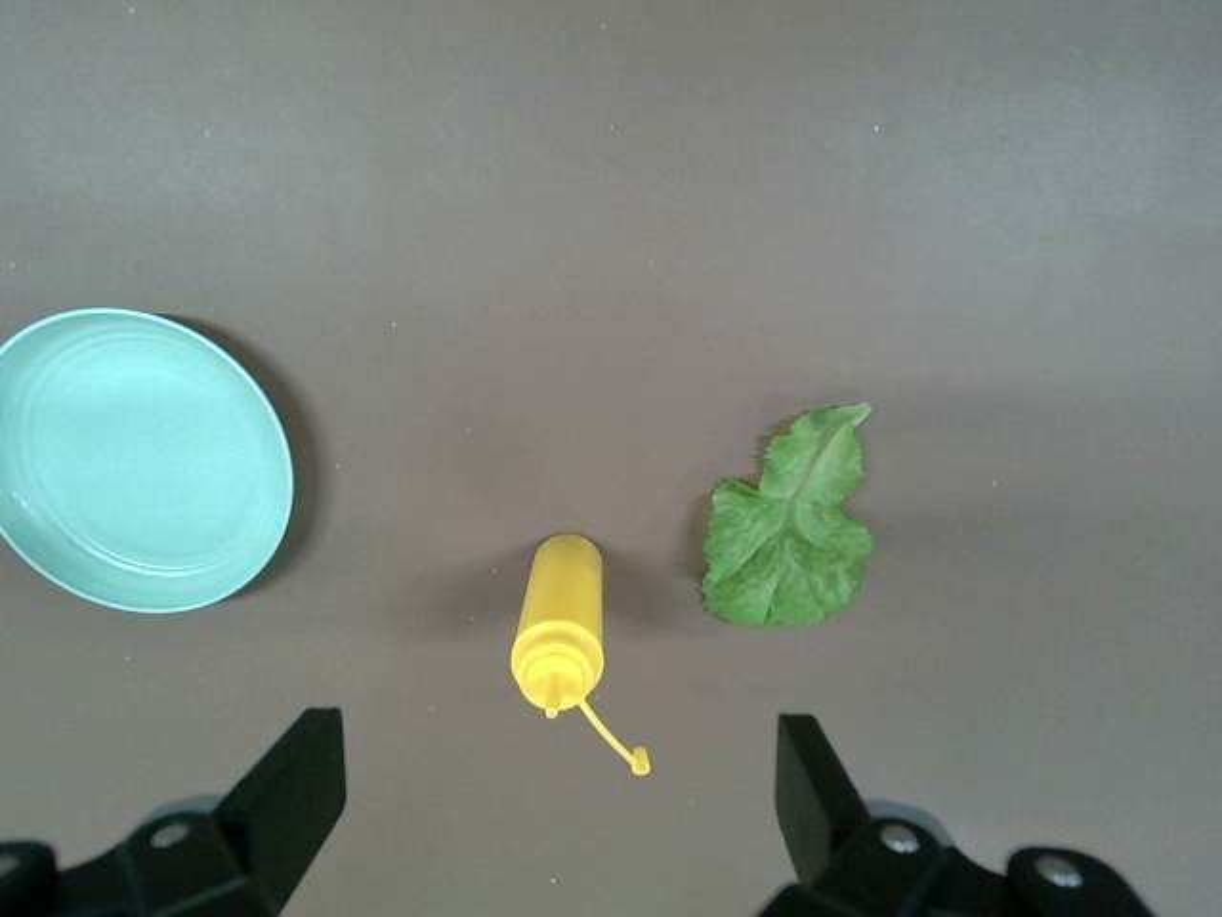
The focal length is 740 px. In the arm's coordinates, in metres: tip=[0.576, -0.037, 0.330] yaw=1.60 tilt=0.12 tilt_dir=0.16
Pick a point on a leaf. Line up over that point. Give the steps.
Leaf: at (783, 545)
Going straight down, the gripper lands at: (585, 434)
Error right in the image ≈ 0.133 m
Error up in the image ≈ -0.077 m
Image right, in the arm's axes = (cos(yaw), sin(yaw)) = (cos(1.60), sin(1.60)) = (-0.029, 1.000)
Image up, in the arm's axes = (-sin(yaw), cos(yaw)) = (-1.000, -0.029)
Move = error right × image right + error up × image up = 0.133 × (-0.029, 1.000) + (-0.077) × (-1.000, -0.029) = (0.073, 0.135) m
Target = tip + move = (0.576, -0.037) + (0.073, 0.135) = (0.649, 0.098) m
Distance to move = √(0.073² + 0.135²) = 0.153 m
Lined up before moving (within 0.02 m)? 0.153 ≥ 0.02, so no
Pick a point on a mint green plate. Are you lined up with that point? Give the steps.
Mint green plate: at (146, 467)
Going straight down, the gripper lands at: (585, 434)
Error right in the image ≈ -0.288 m
Error up in the image ≈ -0.017 m
Image right, in the arm's axes = (cos(yaw), sin(yaw)) = (cos(1.60), sin(1.60)) = (-0.029, 1.000)
Image up, in the arm's axes = (-sin(yaw), cos(yaw)) = (-1.000, -0.029)
Move = error right × image right + error up × image up = -0.288 × (-0.029, 1.000) + (-0.017) × (-1.000, -0.029) = (0.025, -0.288) m
Target = tip + move = (0.576, -0.037) + (0.025, -0.288) = (0.601, -0.325) m
Distance to move = √(0.025² + (-0.288)²) = 0.289 m
Lined up (within 0.02 m)? 0.289 ≥ 0.02, so no
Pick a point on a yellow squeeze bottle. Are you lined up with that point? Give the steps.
Yellow squeeze bottle: at (558, 648)
Going straight down, the gripper lands at: (585, 434)
Error right in the image ≈ -0.013 m
Error up in the image ≈ -0.080 m
Image right, in the arm's axes = (cos(yaw), sin(yaw)) = (cos(1.60), sin(1.60)) = (-0.029, 1.000)
Image up, in the arm's axes = (-sin(yaw), cos(yaw)) = (-1.000, -0.029)
Move = error right × image right + error up × image up = -0.013 × (-0.029, 1.000) + (-0.080) × (-1.000, -0.029) = (0.080, -0.011) m
Target = tip + move = (0.576, -0.037) + (0.080, -0.011) = (0.656, -0.048) m
Distance to move = √(0.080² + (-0.011)²) = 0.081 m
Lined up (within 0.02 m)? 0.081 ≥ 0.02, so no
